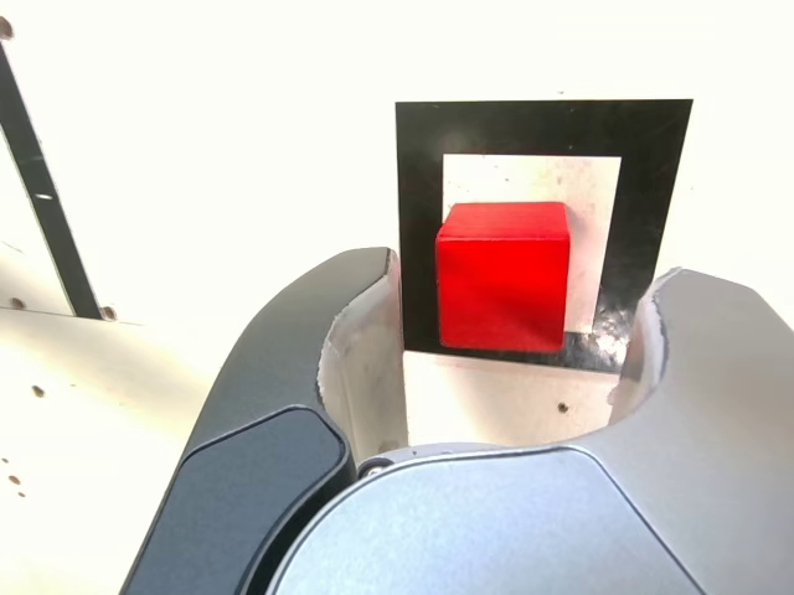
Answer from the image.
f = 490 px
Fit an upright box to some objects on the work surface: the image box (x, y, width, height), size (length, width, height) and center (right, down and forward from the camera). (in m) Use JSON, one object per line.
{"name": "red cube", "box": [435, 202, 134, 150], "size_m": [0.042, 0.040, 0.041], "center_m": [0.038, -0.010, 0.173]}

